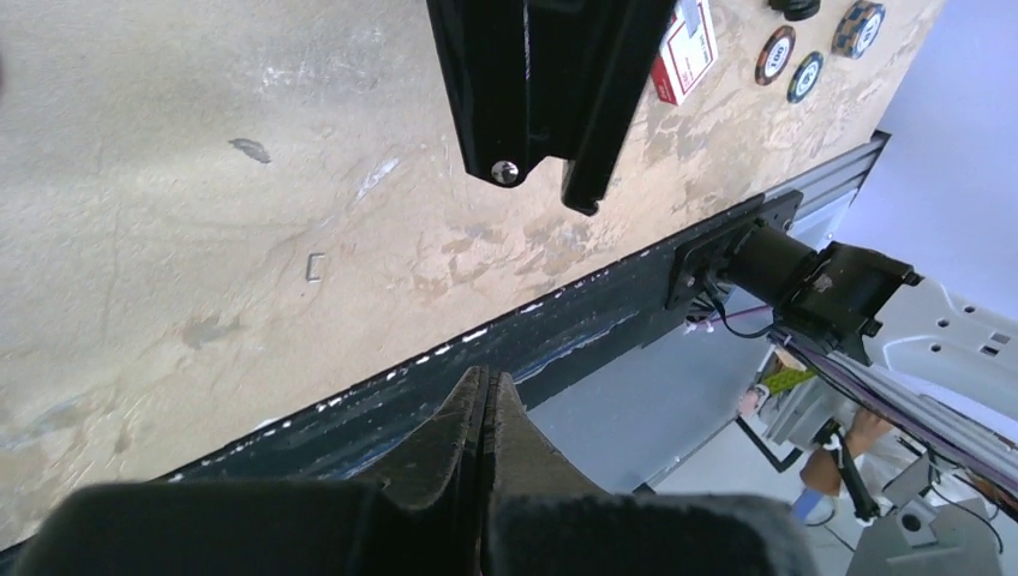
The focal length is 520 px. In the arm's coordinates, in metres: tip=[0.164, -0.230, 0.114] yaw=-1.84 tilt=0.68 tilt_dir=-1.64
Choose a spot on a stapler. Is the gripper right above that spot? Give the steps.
Stapler: at (540, 84)
Where the gripper would land: (331, 214)
Error right in the image ≈ 0.015 m
Error up in the image ≈ 0.080 m
Image right, in the arm's axes = (cos(yaw), sin(yaw)) = (cos(-1.84), sin(-1.84)) = (-0.266, -0.964)
Image up, in the arm's axes = (-sin(yaw), cos(yaw)) = (0.964, -0.266)
Move = error right × image right + error up × image up = 0.015 × (-0.266, -0.964) + 0.080 × (0.964, -0.266) = (0.073, -0.036) m
Goal = tip + move = (0.164, -0.230) + (0.073, -0.036) = (0.237, -0.266) m
Distance to move = √(0.073² + (-0.036)²) = 0.081 m
Lined up (within 0.02 m)? 0.081 ≥ 0.02, so no
